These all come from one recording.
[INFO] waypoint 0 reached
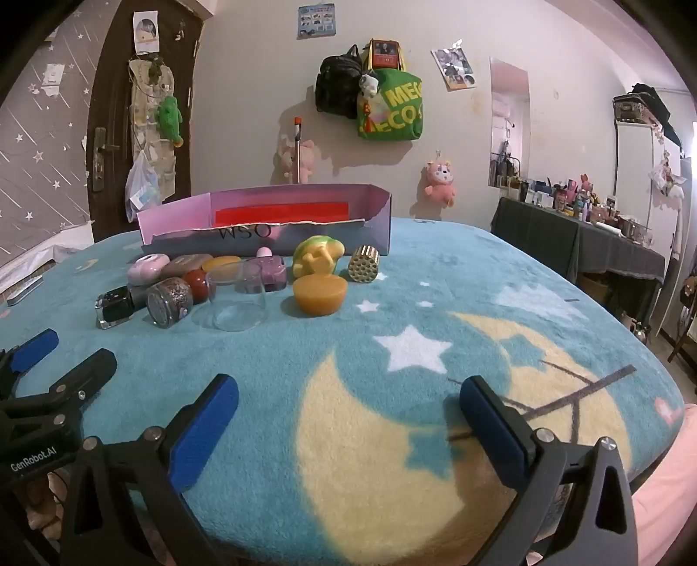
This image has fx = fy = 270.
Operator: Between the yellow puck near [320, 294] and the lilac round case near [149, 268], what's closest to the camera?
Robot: yellow puck
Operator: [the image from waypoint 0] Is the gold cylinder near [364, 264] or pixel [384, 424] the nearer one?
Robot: pixel [384, 424]
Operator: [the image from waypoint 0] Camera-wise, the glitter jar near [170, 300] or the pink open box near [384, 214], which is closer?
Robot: glitter jar
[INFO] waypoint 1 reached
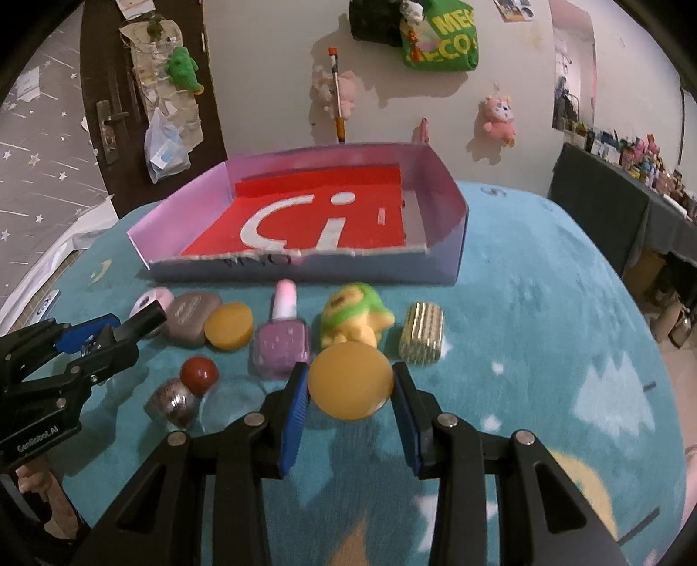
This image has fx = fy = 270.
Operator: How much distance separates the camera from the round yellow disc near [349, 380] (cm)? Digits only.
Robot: 11.0
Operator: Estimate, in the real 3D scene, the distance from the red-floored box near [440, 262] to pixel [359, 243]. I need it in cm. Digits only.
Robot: 9.2
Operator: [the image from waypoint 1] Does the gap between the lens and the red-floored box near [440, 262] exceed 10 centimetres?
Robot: yes
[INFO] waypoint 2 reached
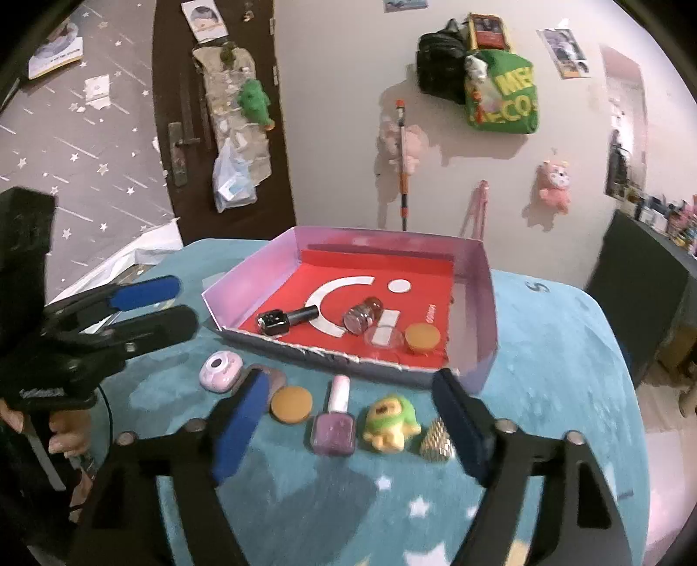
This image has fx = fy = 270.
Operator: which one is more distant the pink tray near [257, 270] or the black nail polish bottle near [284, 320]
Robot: pink tray
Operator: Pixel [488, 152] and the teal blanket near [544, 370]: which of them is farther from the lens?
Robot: pixel [488, 152]
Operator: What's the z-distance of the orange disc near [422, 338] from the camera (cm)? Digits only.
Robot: 27.0
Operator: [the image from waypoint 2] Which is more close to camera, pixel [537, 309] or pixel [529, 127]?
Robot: pixel [537, 309]
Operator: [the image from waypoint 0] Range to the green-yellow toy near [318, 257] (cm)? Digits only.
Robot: 20.8
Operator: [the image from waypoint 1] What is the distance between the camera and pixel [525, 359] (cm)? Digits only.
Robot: 14.6
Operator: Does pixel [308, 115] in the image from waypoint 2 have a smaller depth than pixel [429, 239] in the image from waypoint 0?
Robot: no
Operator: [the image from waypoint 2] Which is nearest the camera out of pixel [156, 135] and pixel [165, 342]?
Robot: pixel [165, 342]
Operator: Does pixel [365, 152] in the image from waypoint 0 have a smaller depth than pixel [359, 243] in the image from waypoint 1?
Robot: no
